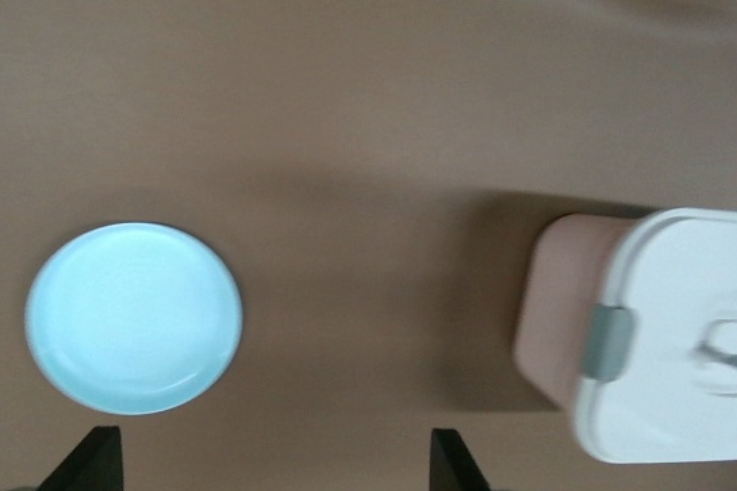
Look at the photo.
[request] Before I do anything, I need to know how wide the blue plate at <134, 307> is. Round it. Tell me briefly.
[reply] The blue plate at <134, 307> has a width of 19 cm.
